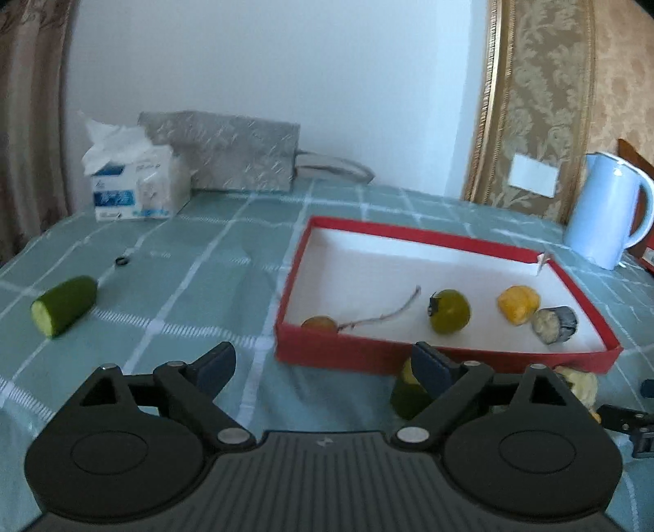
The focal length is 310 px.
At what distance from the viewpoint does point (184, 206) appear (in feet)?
1.361

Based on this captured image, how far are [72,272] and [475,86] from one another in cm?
86.1

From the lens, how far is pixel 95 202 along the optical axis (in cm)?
33.7

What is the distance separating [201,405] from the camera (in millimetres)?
70

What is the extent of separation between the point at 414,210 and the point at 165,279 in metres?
0.404

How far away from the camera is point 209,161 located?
0.450 meters

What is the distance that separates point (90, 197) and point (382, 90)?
0.961 meters

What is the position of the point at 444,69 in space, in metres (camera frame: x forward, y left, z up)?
(0.620, -0.311, 0.527)

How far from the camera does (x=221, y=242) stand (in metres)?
0.328

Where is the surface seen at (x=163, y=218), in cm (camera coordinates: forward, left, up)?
(36.9, 21.7, 7.4)

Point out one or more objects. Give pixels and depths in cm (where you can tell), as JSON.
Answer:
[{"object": "grey bag", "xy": [232, 151], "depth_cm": 45.5}, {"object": "tissue pack", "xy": [131, 183], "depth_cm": 33.3}, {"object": "green tomato", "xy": [449, 311], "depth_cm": 21.8}, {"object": "blue kettle", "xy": [605, 212]}, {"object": "small brownish fruit", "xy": [319, 323]}, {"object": "red tray", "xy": [449, 237], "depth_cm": 33.5}]

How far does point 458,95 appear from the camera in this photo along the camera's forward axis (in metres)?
0.654

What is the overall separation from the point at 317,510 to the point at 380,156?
2.619ft

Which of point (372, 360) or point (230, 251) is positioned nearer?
point (372, 360)

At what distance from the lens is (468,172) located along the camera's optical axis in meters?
0.665

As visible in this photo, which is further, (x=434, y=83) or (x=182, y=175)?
(x=434, y=83)

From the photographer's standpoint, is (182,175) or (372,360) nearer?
(372,360)

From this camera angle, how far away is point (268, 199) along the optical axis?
1.531 feet
